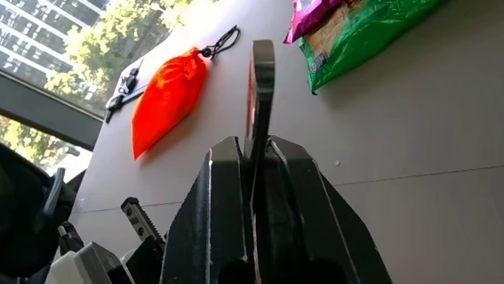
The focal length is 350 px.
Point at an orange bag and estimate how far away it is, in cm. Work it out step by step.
Pixel: (169, 98)
Edges: (157, 72), (197, 100)
Size in pixels = √((197 - 157)² + (100 - 72)²) = 49 px
Real size ≈ 7.9 cm
Distance from the camera = focal length · real size / size in pixels = 350 · 7.9 / 49 = 56.4 cm
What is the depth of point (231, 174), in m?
0.07
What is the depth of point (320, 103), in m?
0.37
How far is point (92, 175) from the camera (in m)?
0.80
